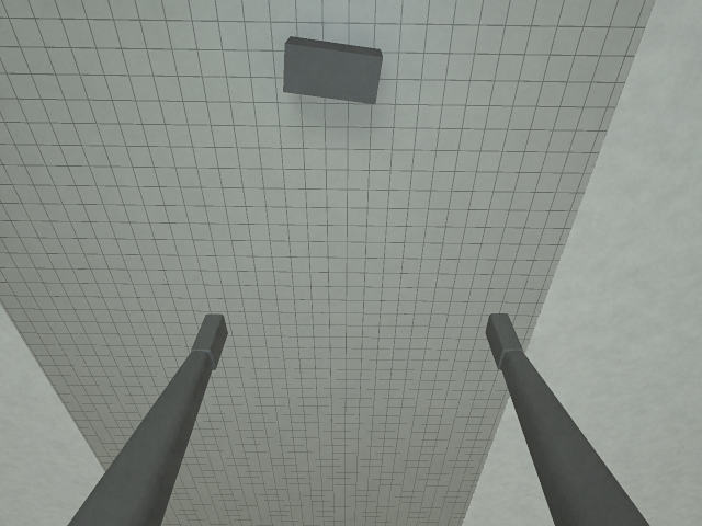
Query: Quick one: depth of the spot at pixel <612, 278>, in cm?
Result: 162.2 cm
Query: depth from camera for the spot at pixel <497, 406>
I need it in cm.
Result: 61.5 cm
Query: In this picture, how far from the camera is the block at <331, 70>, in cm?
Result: 32.1 cm
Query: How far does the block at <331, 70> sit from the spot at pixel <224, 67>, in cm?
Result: 9.6 cm
